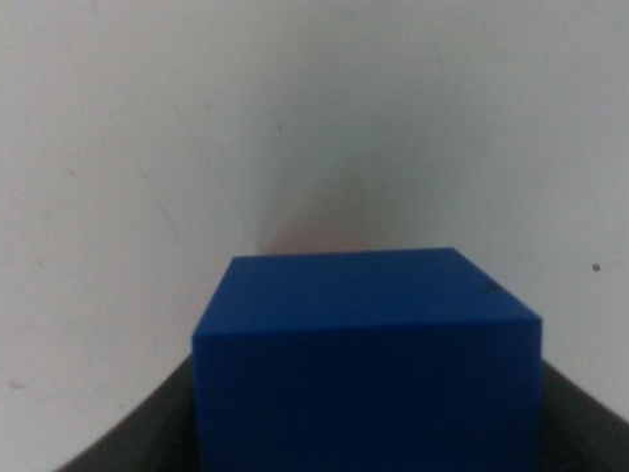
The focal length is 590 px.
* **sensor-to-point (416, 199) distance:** 0.249 meters.
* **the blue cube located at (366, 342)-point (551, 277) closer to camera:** The blue cube located at (366, 342).
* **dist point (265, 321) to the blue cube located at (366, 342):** 0.018 meters.
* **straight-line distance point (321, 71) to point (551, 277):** 0.132 meters.
